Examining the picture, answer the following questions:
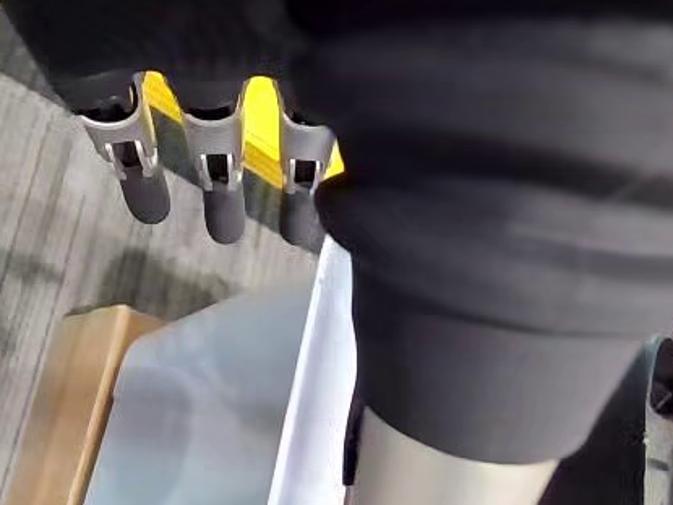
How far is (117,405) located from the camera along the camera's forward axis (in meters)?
0.48

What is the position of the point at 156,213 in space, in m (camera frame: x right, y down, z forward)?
(-0.066, -0.014, 0.179)

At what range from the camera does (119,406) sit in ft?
1.57

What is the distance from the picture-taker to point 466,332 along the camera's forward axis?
6.4cm

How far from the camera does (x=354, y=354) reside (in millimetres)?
241

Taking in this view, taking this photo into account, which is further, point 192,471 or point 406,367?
point 192,471

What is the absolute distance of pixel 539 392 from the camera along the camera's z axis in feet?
0.22

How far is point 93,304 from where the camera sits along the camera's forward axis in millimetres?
581

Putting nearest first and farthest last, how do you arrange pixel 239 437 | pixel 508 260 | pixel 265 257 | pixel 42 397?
pixel 508 260
pixel 239 437
pixel 42 397
pixel 265 257

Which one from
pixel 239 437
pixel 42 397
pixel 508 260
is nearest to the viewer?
pixel 508 260

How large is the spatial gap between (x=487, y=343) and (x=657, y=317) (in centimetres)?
2.2

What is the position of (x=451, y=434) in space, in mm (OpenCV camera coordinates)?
(17, 27, 70)

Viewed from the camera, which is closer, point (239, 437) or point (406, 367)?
point (406, 367)

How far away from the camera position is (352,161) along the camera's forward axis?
0.07 meters

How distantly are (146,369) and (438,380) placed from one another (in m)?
0.45

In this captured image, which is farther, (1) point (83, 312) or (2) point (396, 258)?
(1) point (83, 312)

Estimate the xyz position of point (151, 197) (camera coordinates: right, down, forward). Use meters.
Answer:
(-0.064, -0.019, 0.171)

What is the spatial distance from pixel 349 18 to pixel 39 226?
0.61 metres

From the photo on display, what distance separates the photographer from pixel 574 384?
68mm

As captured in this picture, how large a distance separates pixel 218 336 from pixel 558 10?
358mm

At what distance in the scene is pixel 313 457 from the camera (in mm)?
228

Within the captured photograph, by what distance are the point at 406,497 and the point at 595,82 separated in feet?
0.21

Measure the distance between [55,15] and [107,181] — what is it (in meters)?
0.60
